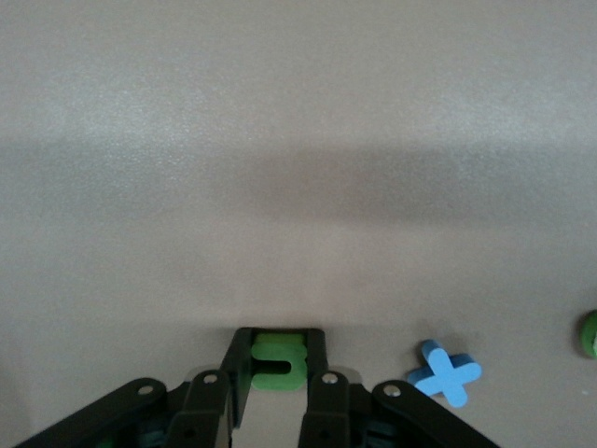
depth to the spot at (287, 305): 15cm
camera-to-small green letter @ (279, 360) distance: 16cm
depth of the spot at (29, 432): 17cm
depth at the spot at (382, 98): 14cm
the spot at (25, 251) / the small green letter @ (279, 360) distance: 12cm
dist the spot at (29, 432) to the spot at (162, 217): 12cm
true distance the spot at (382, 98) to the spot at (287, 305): 9cm
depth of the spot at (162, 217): 15cm
